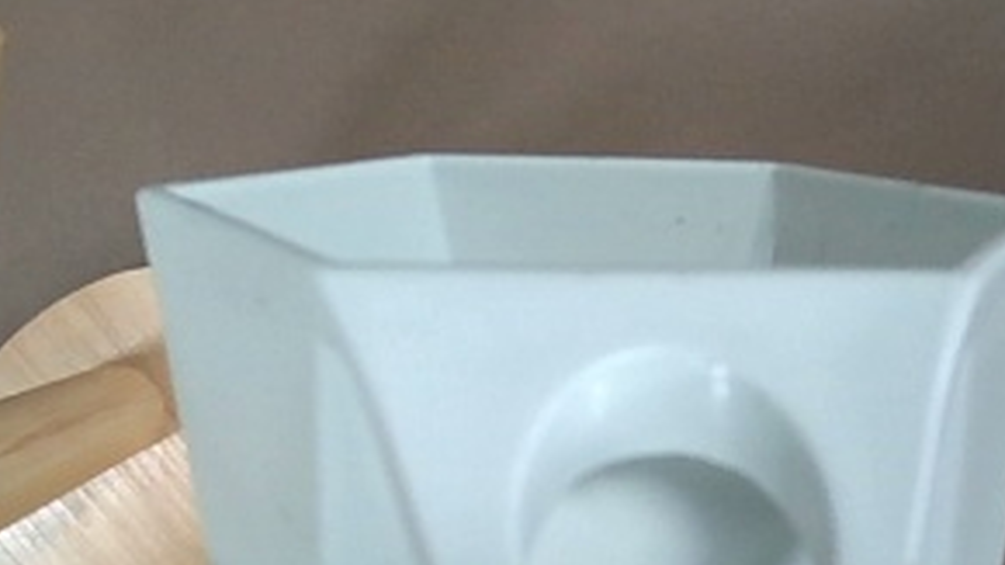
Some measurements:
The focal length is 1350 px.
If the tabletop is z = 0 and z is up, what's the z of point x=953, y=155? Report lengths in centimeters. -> 0.0 cm
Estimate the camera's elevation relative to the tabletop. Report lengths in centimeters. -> 37.8 cm
